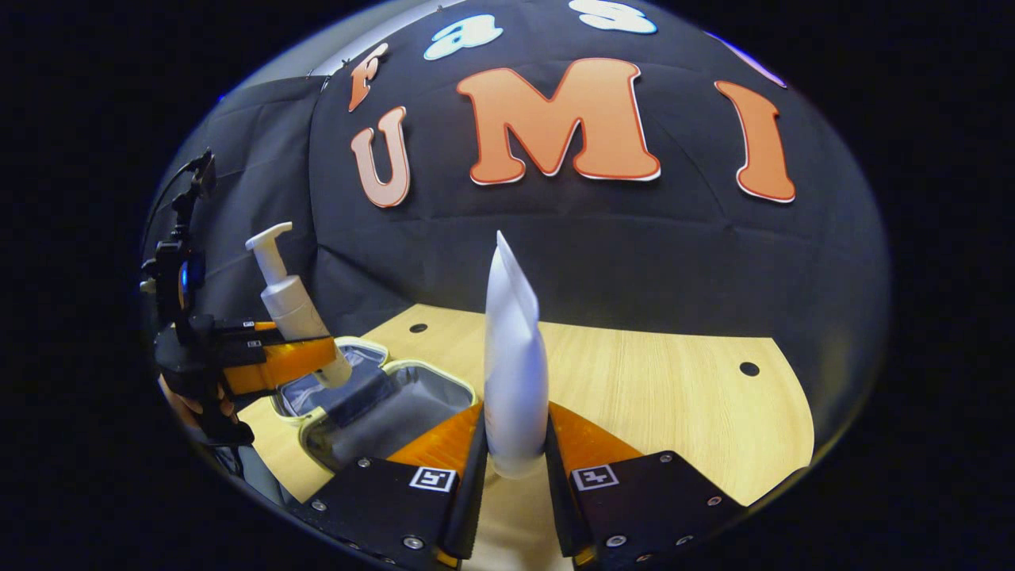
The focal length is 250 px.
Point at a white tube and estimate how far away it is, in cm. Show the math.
Pixel: (516, 389)
Edges: (484, 354), (545, 354)
Span in pixels = 545 − 484 = 61 px
Actual span ≈ 2.3 cm
Distance from the camera = focal length × actual span ÷ span in pixels = 250 × 2.3 ÷ 61 = 9.4 cm
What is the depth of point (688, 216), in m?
0.345
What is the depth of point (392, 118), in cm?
43.8
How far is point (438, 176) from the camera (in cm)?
49.0
